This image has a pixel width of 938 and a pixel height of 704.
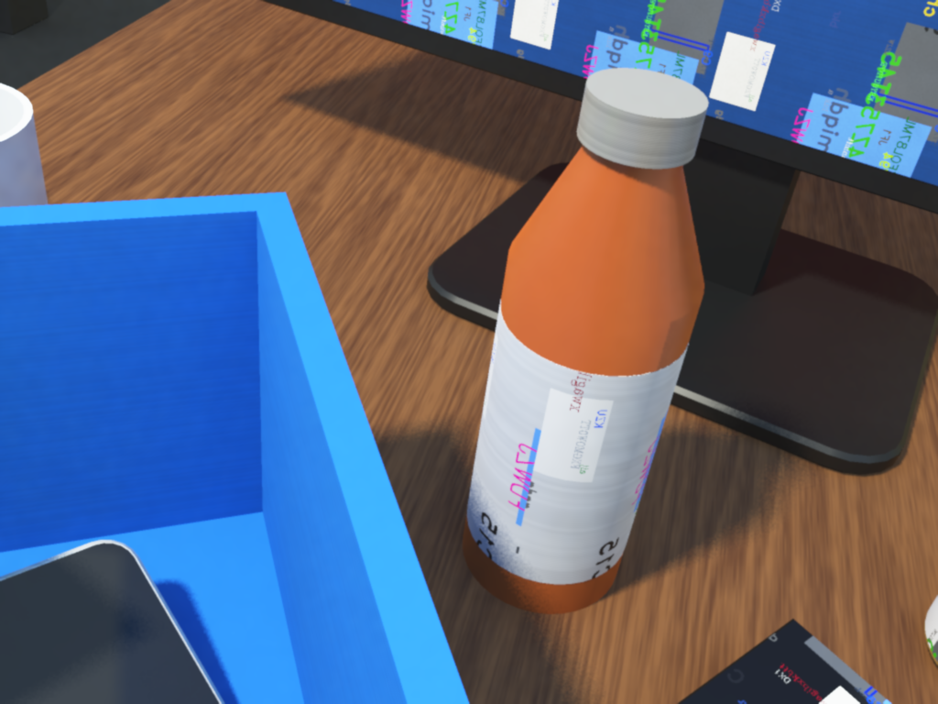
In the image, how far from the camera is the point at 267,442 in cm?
29.9

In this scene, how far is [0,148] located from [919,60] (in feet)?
1.144

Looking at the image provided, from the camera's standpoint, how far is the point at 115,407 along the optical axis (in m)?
0.289

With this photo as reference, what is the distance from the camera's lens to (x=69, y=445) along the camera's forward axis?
0.292m

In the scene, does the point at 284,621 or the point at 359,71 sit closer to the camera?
the point at 284,621

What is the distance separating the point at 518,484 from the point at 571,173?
9.4 centimetres

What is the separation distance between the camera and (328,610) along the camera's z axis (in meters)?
0.218

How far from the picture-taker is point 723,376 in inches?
16.30

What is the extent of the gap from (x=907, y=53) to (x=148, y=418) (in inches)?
12.05

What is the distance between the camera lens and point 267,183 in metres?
0.521

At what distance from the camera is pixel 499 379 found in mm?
280

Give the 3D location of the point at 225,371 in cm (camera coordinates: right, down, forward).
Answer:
(-7.3, 0.6, 29.3)

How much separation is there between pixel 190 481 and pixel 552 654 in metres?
0.127

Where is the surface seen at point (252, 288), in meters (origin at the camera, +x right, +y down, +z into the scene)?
(-0.062, -0.018, 0.278)

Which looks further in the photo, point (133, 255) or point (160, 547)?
point (160, 547)

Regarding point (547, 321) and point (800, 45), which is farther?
point (800, 45)

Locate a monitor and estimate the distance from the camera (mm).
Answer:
[774, 112], 409 mm

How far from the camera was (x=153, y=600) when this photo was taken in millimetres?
274
